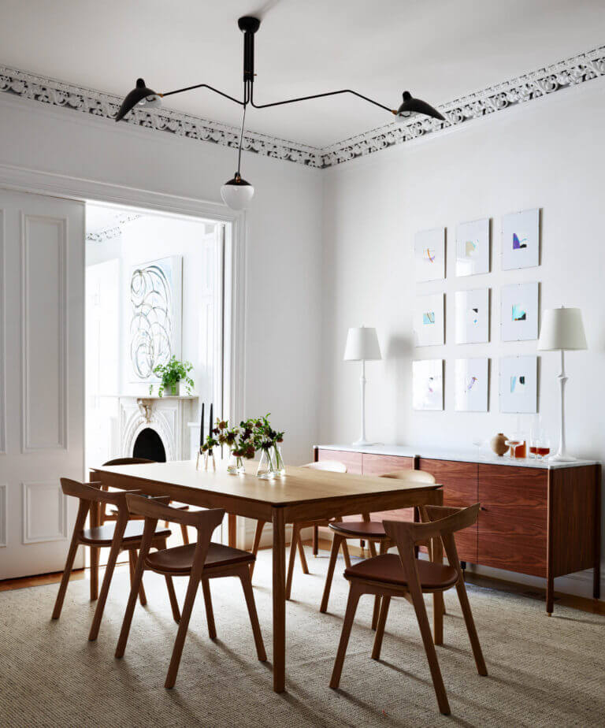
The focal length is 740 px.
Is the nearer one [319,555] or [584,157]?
[584,157]

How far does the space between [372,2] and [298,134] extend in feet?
6.83

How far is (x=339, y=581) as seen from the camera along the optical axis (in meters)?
4.74

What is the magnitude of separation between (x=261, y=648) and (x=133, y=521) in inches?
45.5

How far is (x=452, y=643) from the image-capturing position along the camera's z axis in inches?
139

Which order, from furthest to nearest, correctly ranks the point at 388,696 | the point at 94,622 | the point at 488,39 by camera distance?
1. the point at 488,39
2. the point at 94,622
3. the point at 388,696

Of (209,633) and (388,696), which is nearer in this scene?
(388,696)

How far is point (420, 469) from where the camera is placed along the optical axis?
4773mm

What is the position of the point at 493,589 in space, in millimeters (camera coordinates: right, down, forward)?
(1178, 1392, 4539)

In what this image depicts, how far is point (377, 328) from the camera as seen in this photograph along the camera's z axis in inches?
228

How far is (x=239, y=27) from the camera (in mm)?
4004

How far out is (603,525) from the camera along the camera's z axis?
4.34 meters

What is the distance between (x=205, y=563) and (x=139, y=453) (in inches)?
190

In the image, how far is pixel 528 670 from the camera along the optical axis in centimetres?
319

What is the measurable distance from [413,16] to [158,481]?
9.10 feet

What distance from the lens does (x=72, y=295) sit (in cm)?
504

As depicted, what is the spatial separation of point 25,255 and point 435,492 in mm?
3087

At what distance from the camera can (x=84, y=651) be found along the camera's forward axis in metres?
3.36

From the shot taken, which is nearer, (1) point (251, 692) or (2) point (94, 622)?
(1) point (251, 692)

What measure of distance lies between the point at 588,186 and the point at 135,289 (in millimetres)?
5187

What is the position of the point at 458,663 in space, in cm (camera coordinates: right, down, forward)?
(69, 133, 326)

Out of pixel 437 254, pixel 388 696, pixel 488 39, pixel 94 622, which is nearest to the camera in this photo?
pixel 388 696

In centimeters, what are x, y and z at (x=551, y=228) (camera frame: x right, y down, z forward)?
(156, -85, 462)
